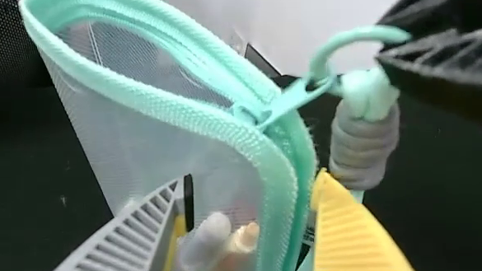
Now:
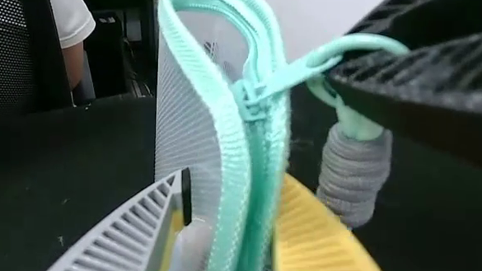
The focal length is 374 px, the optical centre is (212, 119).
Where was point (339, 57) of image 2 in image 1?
moved
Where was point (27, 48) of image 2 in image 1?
hidden
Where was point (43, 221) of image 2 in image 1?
[47, 183]
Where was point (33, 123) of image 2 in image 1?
[41, 97]
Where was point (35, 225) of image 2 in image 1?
[40, 186]
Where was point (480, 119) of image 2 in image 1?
on the gripper
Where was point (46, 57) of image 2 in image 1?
hidden
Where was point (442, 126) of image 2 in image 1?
on the gripper
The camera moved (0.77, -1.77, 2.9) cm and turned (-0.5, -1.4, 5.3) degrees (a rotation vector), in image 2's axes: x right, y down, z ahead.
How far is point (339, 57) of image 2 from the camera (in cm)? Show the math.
Match in image 1: it moved, so can't triangulate
Estimated depth ~ 8.8 cm
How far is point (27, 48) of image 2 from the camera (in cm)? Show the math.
Match in image 1: hidden, so can't triangulate
Estimated depth ~ 52.5 cm
